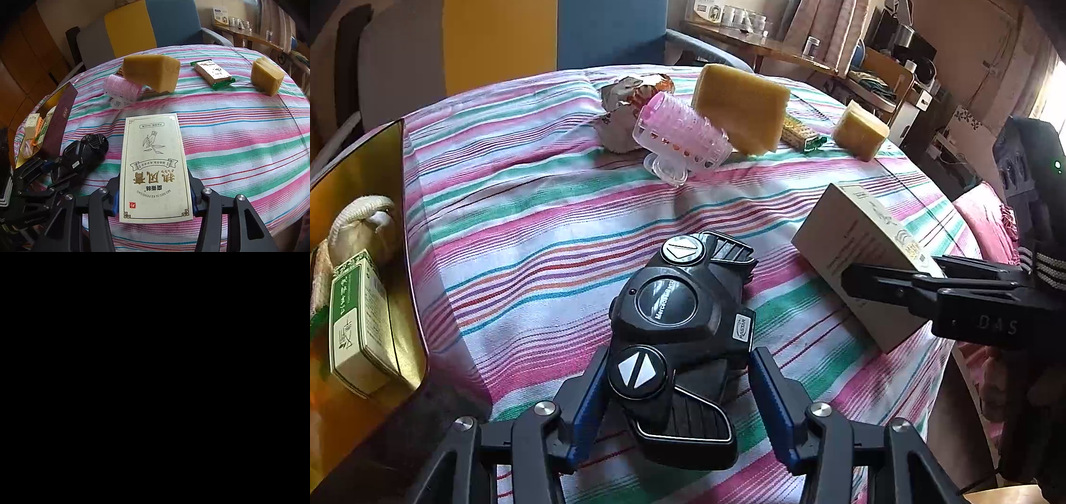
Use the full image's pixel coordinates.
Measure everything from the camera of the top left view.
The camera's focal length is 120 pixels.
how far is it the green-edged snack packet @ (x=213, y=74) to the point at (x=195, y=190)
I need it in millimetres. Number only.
208
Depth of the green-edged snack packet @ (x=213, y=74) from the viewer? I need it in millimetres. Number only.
186
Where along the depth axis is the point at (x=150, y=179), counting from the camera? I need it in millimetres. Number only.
80
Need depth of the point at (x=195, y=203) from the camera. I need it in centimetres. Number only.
6.8
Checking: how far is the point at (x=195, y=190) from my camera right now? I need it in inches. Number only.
3.0
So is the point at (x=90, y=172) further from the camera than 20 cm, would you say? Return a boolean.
False
